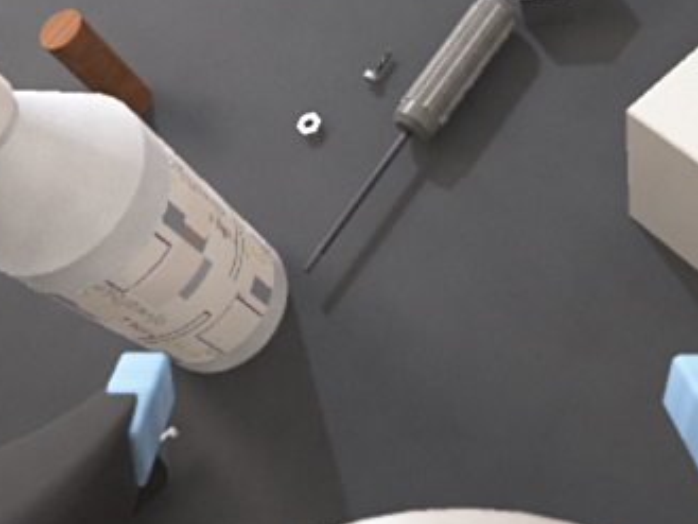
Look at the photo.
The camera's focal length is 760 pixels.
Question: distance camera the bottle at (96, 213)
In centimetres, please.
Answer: The depth of the bottle at (96, 213) is 23.2 centimetres.

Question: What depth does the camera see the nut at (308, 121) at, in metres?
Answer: From where the picture was taken, the nut at (308, 121) is about 0.372 metres away.

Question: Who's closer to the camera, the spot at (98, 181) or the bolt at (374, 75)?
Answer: Of the bolt at (374, 75) and the spot at (98, 181), the one nearer the lens is the spot at (98, 181).

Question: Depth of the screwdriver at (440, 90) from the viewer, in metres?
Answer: From the viewpoint of this photo, the screwdriver at (440, 90) is 0.332 metres away.

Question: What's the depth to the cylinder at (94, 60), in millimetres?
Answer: From the viewpoint of this photo, the cylinder at (94, 60) is 377 millimetres away.

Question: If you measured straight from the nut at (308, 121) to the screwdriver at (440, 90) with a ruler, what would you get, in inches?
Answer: A straight line from the nut at (308, 121) to the screwdriver at (440, 90) would be 2.8 inches long.

